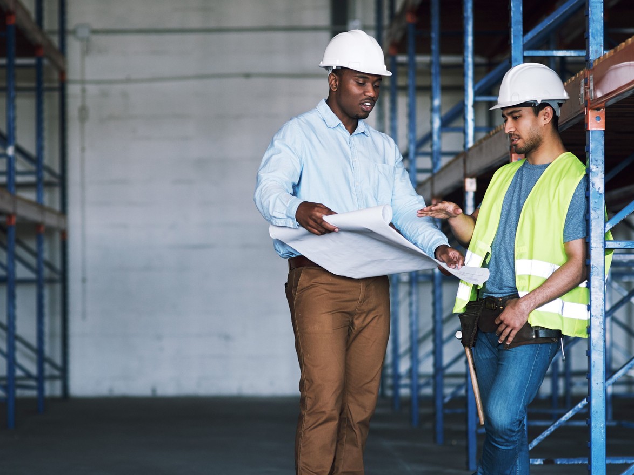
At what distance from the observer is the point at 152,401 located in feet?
43.2

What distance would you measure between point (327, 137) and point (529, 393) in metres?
1.37

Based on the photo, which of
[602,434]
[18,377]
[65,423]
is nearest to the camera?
[602,434]

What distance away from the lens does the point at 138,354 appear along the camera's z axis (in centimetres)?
1384

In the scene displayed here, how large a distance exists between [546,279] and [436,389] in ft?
15.2

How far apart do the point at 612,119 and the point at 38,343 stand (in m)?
8.65

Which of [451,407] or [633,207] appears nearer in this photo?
[633,207]

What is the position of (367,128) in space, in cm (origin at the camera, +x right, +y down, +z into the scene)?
(22, -48, 434)

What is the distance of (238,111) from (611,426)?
22.9 ft

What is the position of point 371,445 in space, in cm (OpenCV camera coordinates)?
(47, 180, 847)

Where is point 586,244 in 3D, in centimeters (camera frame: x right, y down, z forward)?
(110, 3, 403)

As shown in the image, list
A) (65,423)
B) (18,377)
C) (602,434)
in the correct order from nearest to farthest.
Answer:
(602,434)
(65,423)
(18,377)

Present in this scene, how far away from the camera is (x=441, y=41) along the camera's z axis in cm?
1207

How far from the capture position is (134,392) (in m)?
13.8

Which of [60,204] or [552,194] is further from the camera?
[60,204]

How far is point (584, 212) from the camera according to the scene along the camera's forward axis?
160 inches

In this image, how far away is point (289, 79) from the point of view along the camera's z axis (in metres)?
14.2

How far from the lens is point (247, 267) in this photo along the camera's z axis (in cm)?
1398

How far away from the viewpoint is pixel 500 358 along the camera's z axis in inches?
160

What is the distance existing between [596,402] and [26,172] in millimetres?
10649

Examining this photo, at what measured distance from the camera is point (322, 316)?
13.5ft

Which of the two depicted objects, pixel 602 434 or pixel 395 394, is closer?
pixel 602 434

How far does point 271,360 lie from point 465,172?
7123 mm
